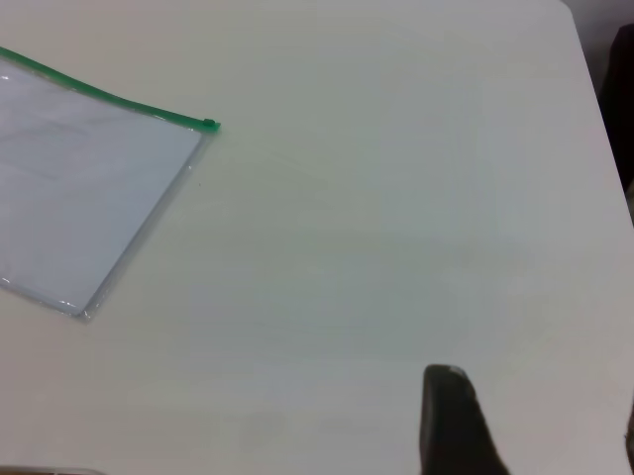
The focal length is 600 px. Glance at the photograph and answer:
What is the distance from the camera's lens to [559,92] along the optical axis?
0.638m

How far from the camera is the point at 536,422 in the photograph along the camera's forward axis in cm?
45.7

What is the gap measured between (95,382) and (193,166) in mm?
223

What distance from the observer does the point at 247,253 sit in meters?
0.535

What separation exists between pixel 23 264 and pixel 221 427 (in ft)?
0.763

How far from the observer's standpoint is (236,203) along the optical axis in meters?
0.565

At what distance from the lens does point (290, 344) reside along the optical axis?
48.9cm

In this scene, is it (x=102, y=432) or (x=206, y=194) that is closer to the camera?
(x=102, y=432)

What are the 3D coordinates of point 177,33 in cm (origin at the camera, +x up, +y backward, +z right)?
(24.0, -69.4, -15.3)

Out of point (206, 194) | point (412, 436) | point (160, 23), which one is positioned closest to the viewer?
point (412, 436)

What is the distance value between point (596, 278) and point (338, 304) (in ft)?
0.728

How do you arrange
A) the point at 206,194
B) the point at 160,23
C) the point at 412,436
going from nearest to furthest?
1. the point at 412,436
2. the point at 206,194
3. the point at 160,23

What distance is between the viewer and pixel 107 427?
457 millimetres

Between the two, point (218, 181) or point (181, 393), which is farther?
point (218, 181)

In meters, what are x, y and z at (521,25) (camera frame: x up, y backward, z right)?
(0.249, -0.695, 0.240)

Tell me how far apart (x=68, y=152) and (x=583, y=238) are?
0.492m

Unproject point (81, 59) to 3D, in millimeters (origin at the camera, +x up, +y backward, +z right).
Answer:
(203, -672, -254)

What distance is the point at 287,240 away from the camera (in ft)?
1.777

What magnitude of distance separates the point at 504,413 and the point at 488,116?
306mm

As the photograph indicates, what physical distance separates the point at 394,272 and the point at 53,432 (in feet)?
0.976

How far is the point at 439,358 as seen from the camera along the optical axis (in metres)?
0.482

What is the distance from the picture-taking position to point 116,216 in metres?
0.558

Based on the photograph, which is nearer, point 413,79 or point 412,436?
point 412,436
